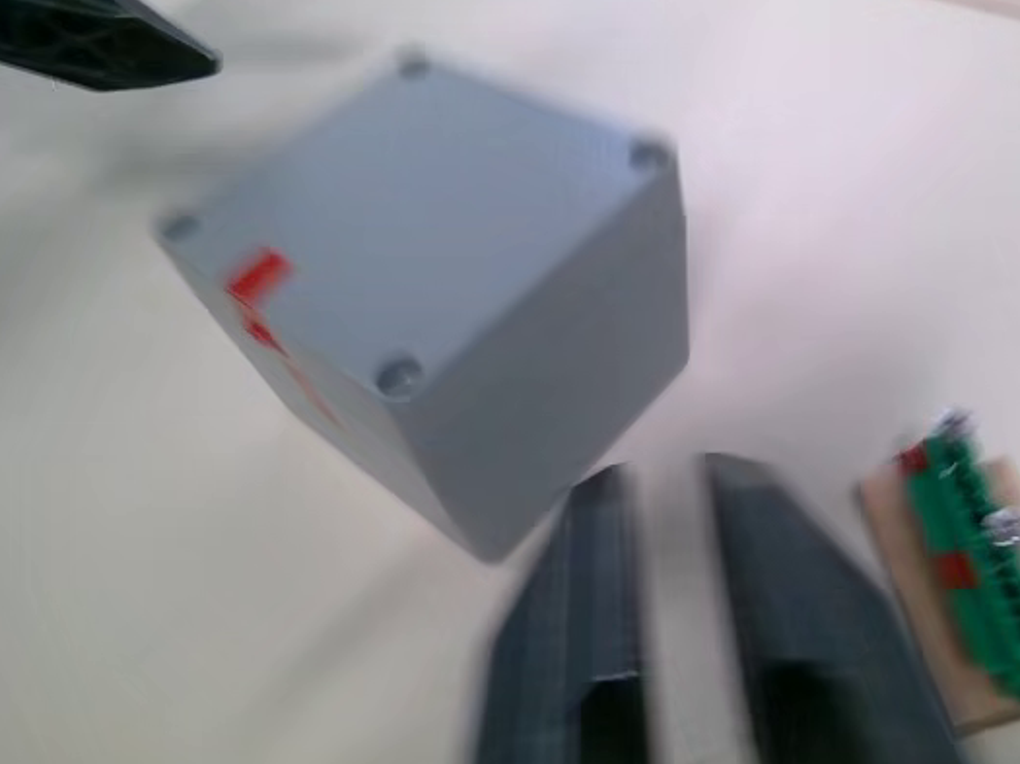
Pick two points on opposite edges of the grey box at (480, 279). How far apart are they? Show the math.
True size ≈ 8.7 cm
Endpoints: (319, 124), (628, 422)
Apparent size = sqrt((628 - 319)^2 + (422 - 124)^2) = 429 px
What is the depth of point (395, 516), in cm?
16.2
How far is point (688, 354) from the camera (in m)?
0.175
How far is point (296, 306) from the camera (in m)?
0.122
